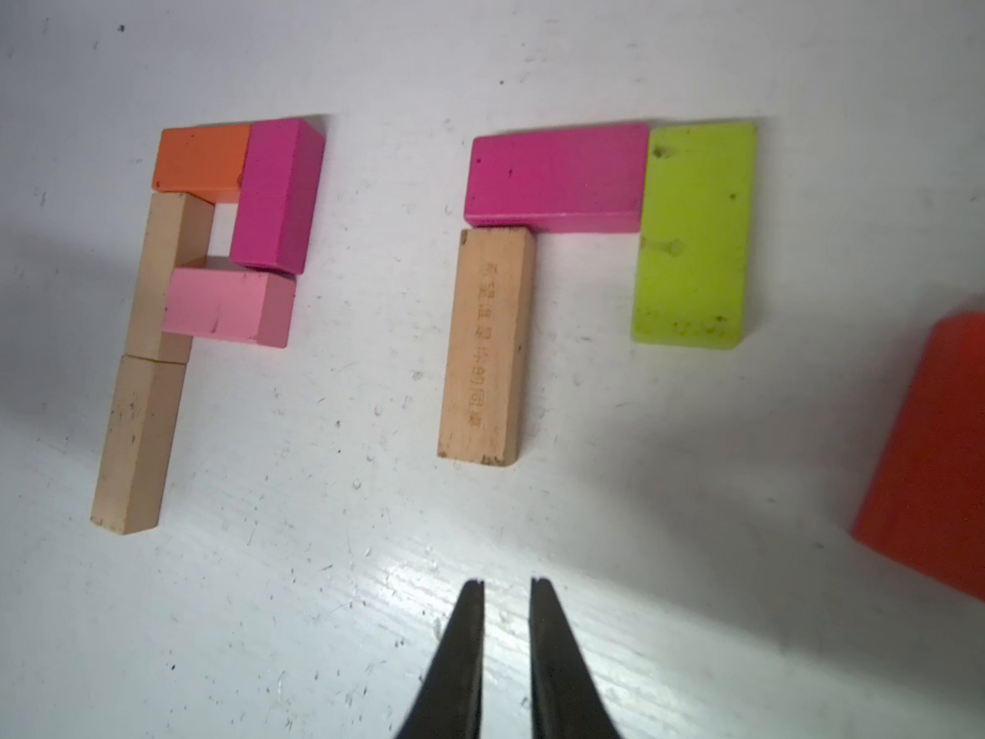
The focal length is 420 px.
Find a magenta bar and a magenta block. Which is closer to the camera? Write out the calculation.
Magenta bar: at (558, 177), depth: about 13.7 cm
Magenta block: at (276, 191), depth: about 17.5 cm
Compare the depths: 13.7 < 17.5
Closer: magenta bar
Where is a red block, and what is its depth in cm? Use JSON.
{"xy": [980, 460], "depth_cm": 9.9}
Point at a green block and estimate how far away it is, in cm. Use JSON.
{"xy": [695, 236], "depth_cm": 12.1}
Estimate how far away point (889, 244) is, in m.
0.119
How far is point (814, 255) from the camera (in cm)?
12.4
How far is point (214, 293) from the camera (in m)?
0.181
